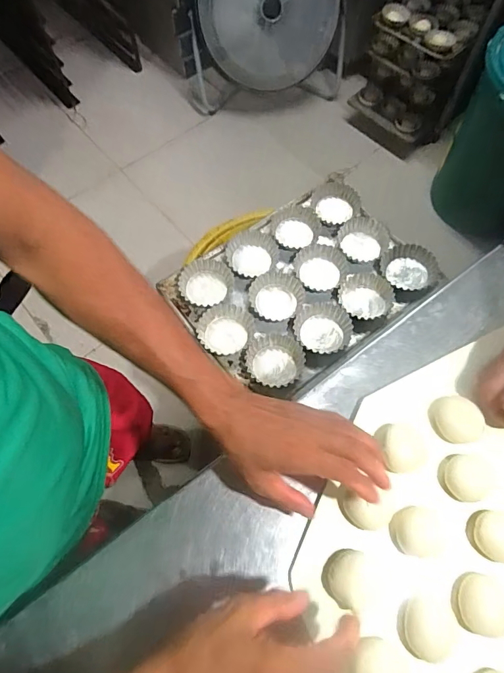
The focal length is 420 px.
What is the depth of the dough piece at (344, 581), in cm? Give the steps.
Opposite edges: (348, 549), (348, 610)
Physical span ≈ 5.7 cm
Span in pixels = 610 − 549 = 61 px
Depth = focal length × physical span / span in pixels = 420 × 5.7 / 61 = 39.2 cm
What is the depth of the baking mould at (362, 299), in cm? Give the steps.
Opposite edges: (337, 296), (394, 296)
Physical span ≈ 10.8 cm
Span in pixels = 394 − 337 = 57 px
Depth = focal length × physical span / span in pixels = 420 × 10.8 / 57 = 79.6 cm
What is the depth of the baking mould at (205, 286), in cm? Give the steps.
Opposite edges: (177, 283), (233, 283)
Physical span ≈ 10.8 cm
Span in pixels = 233 − 177 = 56 px
Depth = focal length × physical span / span in pixels = 420 × 10.8 / 56 = 81.0 cm
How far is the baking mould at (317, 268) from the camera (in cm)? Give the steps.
Opposite edges: (293, 268), (347, 268)
Physical span ≈ 10.5 cm
Span in pixels = 347 − 293 = 54 px
Depth = focal length × physical span / span in pixels = 420 × 10.5 / 54 = 81.7 cm
